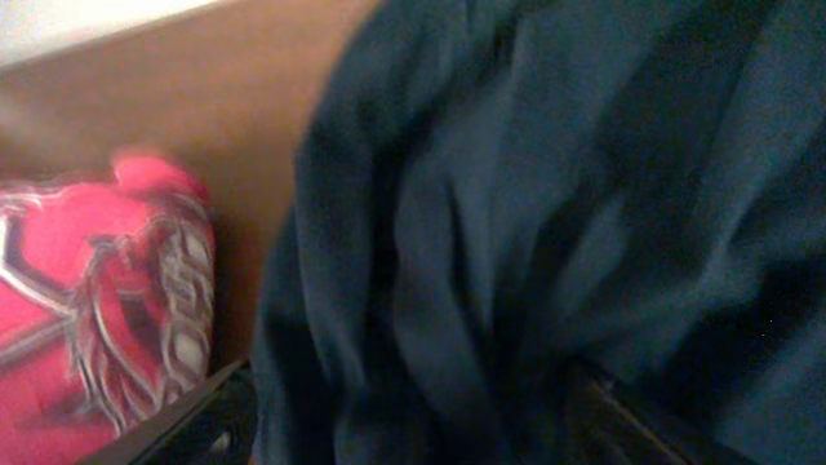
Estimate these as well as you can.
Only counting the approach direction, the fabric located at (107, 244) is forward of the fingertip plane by 8.3 cm.
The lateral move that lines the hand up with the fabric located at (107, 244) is 12.8 cm left.
